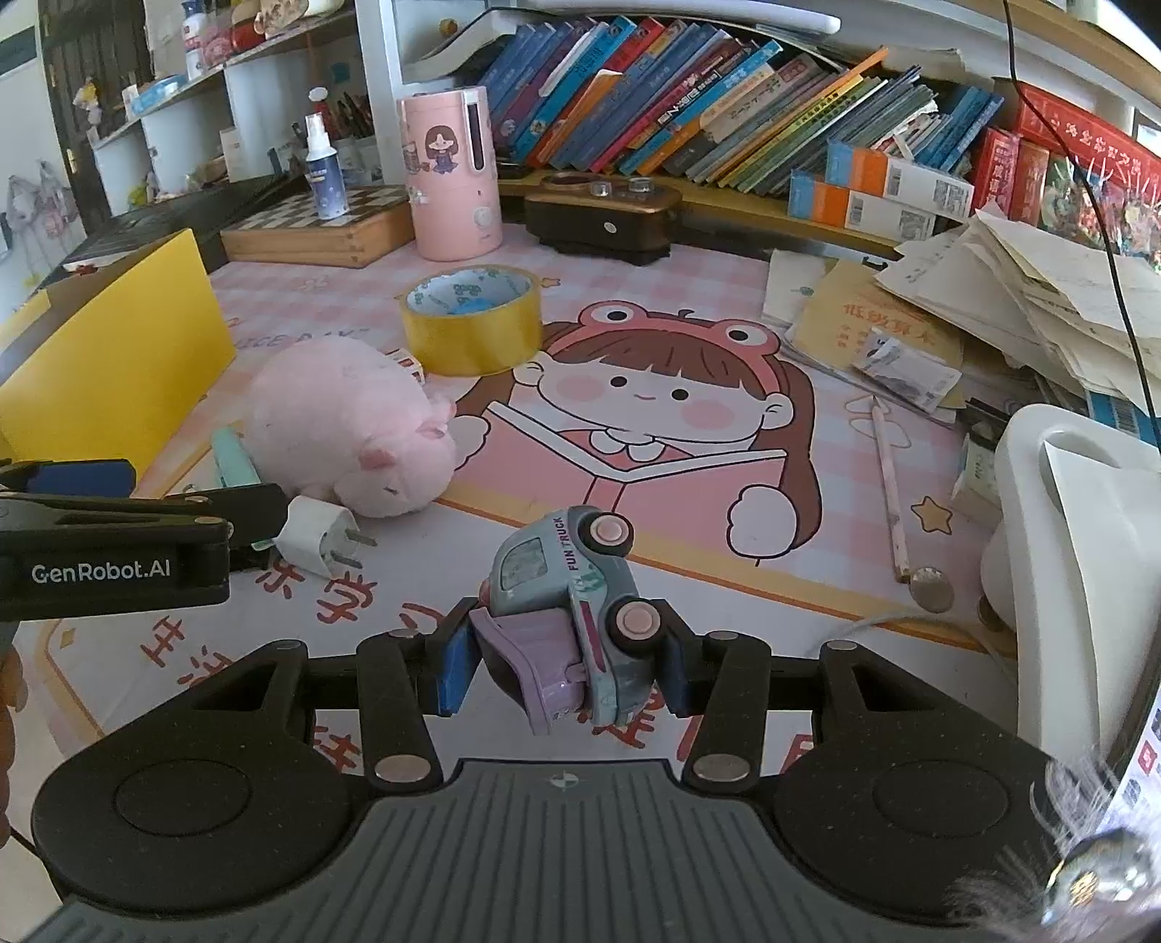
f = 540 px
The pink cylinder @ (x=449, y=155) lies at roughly 397 mm from the camera.
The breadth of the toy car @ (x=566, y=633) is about 38 mm.
